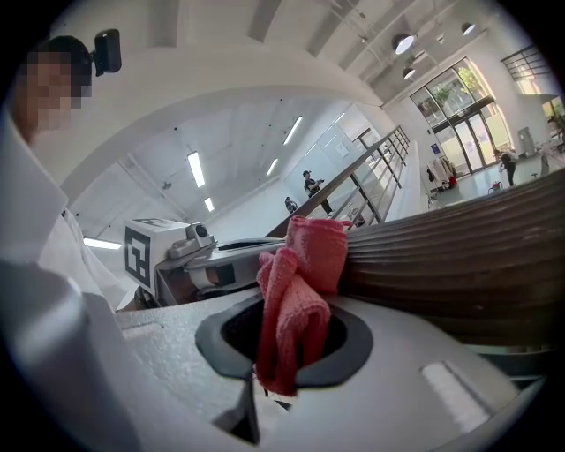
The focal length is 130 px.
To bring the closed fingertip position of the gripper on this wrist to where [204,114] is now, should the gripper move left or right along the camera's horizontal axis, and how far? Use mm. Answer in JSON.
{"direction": "left", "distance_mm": 681}

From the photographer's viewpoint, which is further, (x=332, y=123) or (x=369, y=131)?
(x=369, y=131)

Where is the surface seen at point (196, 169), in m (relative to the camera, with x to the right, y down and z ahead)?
(-1.791, -1.039, 2.239)

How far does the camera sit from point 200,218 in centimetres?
489.3

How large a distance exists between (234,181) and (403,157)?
6267 millimetres

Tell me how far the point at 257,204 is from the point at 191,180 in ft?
9.467

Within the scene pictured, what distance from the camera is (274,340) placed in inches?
2.77

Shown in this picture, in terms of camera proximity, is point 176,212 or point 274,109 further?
point 176,212

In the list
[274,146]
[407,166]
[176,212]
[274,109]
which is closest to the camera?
[407,166]

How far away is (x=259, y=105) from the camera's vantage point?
2833 mm

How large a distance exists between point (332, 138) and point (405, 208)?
3724mm

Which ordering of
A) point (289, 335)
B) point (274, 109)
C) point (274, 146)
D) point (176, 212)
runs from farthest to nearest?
point (274, 146) > point (176, 212) > point (274, 109) > point (289, 335)

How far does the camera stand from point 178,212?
4.172m

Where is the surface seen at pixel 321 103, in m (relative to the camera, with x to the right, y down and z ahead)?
(1.124, -3.882, 3.436)

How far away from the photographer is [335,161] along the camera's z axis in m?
4.427

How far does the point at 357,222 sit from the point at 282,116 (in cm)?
410.4

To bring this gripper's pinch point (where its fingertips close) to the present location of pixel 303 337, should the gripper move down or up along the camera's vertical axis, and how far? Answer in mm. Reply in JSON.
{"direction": "down", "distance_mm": 19}

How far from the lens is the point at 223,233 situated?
5096 mm

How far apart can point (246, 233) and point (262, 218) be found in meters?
0.956

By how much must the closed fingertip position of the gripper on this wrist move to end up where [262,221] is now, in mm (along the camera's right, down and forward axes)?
(-1066, -116, 5641)

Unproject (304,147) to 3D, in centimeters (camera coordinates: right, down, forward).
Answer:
(68.6, -305.0, 501.2)

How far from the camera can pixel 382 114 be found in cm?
368.8

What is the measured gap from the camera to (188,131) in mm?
2109

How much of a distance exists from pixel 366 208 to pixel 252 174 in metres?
5.209

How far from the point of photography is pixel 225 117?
2.522 m

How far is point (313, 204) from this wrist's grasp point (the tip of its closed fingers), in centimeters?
91.7
